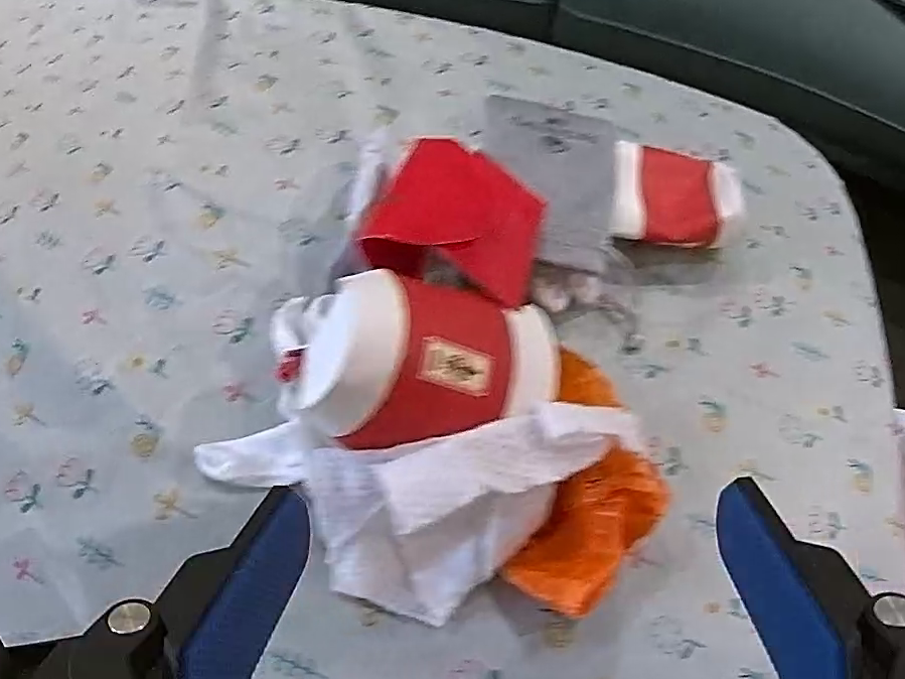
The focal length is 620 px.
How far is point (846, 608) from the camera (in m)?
0.074
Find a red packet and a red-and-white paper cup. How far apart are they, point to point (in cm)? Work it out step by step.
Red packet: pixel (453, 201), depth ≈ 25.9 cm
Red-and-white paper cup: pixel (403, 361), depth ≈ 19.9 cm
Difference in the image plane ≈ 6.4 cm
Depth difference = 25.9 - 19.9 = 6.0 cm
Total distance = √(difference in the image plane² + depth difference²) = √(6.4² + 6.0²) = 8.8 cm
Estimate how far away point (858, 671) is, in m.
0.064
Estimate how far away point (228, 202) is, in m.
0.327
